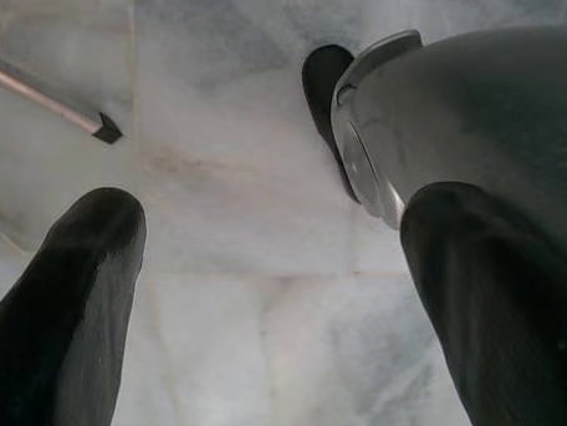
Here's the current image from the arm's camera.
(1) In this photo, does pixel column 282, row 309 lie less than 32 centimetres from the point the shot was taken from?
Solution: no
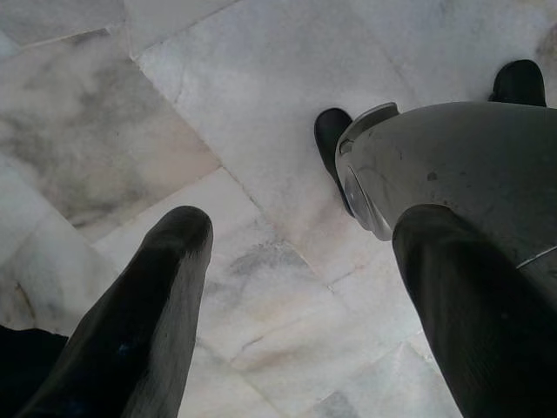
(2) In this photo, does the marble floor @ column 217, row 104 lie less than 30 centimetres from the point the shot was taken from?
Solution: no
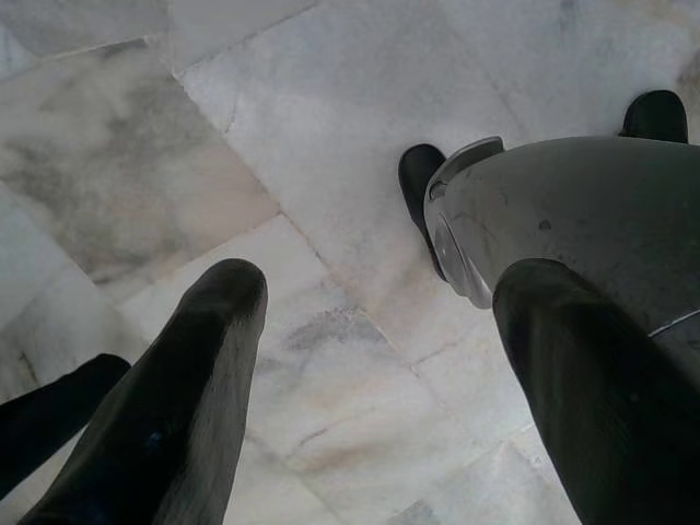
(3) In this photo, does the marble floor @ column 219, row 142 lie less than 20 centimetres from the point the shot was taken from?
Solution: no
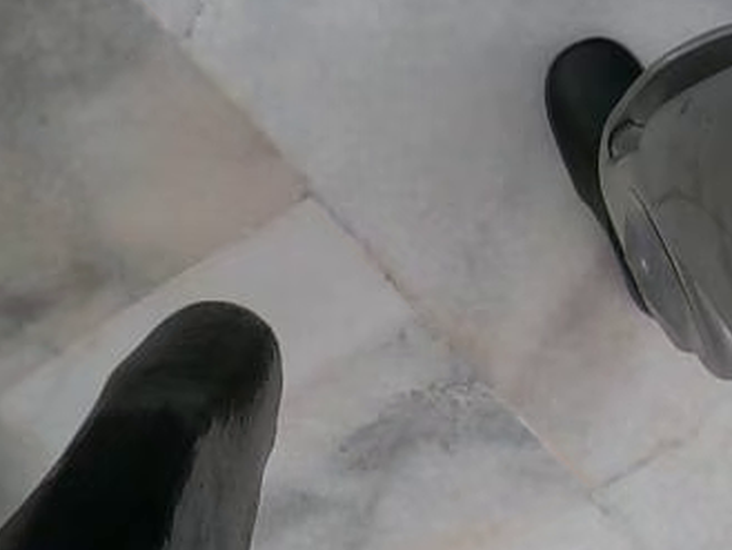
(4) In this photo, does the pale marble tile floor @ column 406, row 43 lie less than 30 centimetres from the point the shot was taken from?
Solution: no
